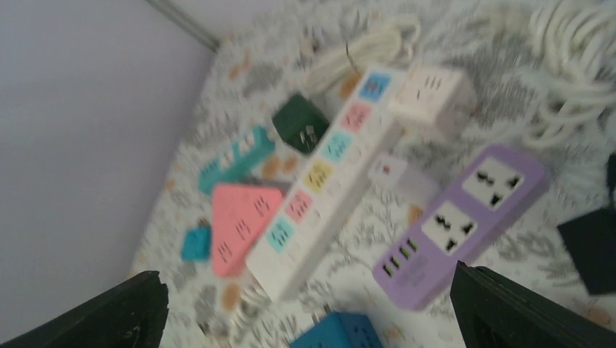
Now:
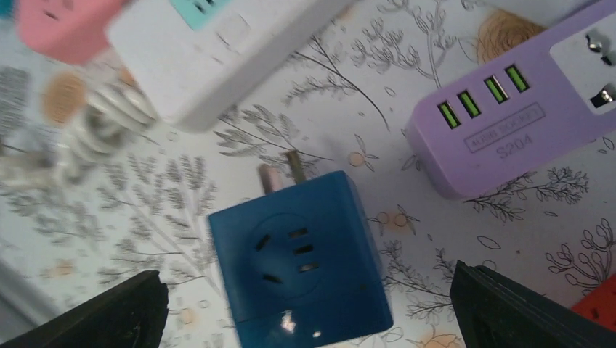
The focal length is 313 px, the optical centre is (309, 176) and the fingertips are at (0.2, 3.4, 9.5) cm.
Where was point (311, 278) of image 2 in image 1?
out of view
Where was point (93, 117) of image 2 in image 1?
[243, 304]
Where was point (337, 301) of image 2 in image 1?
out of view
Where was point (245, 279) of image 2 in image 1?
out of view
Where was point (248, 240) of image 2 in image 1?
out of view
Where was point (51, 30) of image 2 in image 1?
[225, 266]
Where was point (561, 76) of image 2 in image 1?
[429, 239]
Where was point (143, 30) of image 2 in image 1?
[259, 258]
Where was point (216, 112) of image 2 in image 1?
[296, 289]
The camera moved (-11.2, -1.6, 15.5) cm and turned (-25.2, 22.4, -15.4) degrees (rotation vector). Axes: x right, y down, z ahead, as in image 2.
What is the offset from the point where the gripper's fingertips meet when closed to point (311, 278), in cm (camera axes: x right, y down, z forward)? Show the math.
In image 1: out of view, so can't triangulate
Estimated depth: about 11.3 cm
Right of the camera = (x - centre x) * depth / focal length = (311 - 309) * 11.3 / 313 = 0.1 cm
Down from the camera = (y - centre y) * depth / focal length = (278 - 176) * 11.3 / 313 = 3.7 cm
From the fingertips = (right, down, depth) - fingertips = (0.1, 3.7, 11.3) - (0.2, 3.4, 9.5) = (-0.1, 0.3, 1.8) cm
Would closing now pinch that exact spot? maybe
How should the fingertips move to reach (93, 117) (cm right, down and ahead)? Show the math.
In image 1: (243, 304)
Lens distortion: small, but there's too little parallax to triangulate reliably
Estimated depth: about 18.3 cm
Right of the camera: about -12.8 cm
Down from the camera: about -3.5 cm
From the fingertips = (right, down, depth) - fingertips = (-12.8, -3.5, 18.3) - (0.2, 3.4, 9.5) = (-13.0, -6.9, 8.8) cm
Would closing now pinch that exact spot? no
